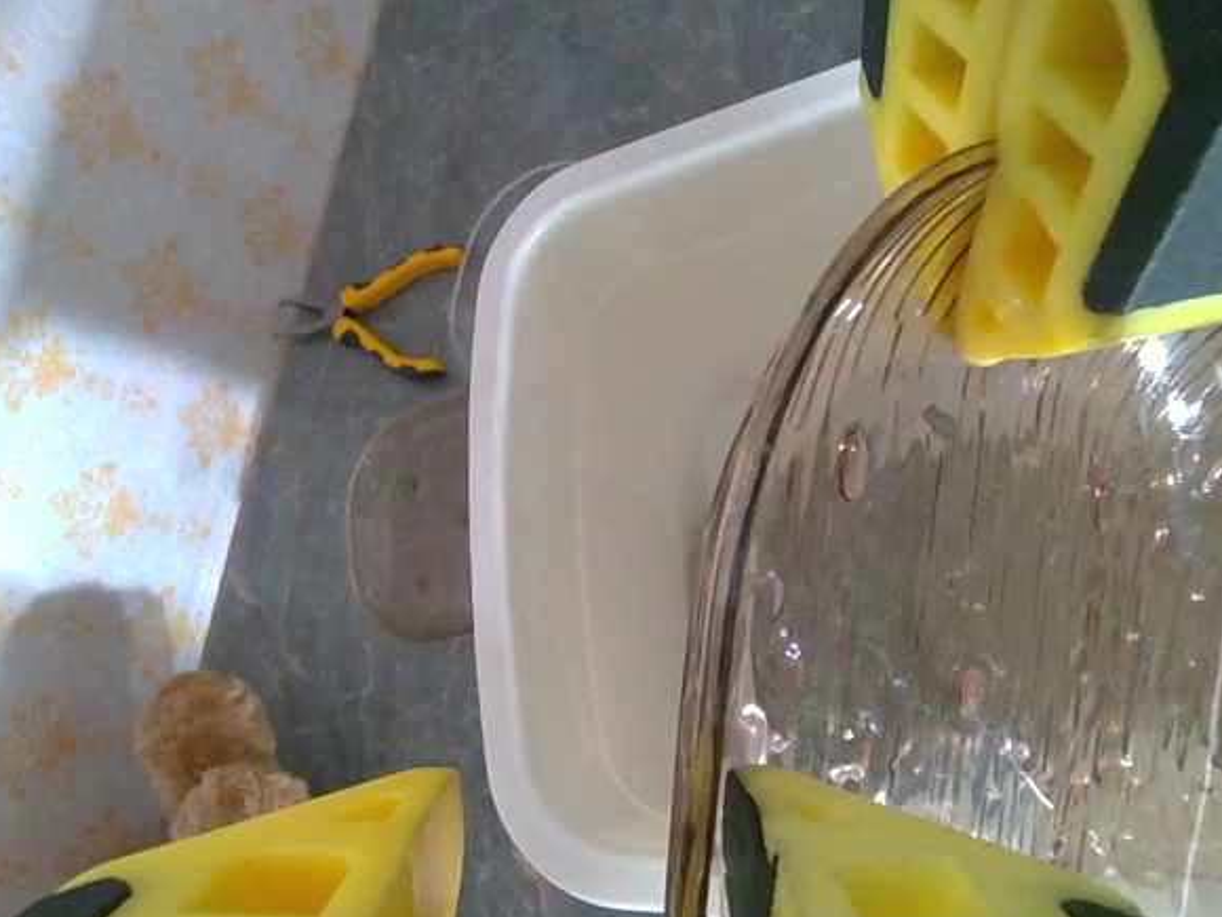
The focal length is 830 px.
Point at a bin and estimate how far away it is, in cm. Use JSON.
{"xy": [603, 525], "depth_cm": 32.8}
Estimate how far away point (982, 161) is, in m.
0.095
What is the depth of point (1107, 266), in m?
0.083
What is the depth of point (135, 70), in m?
0.484
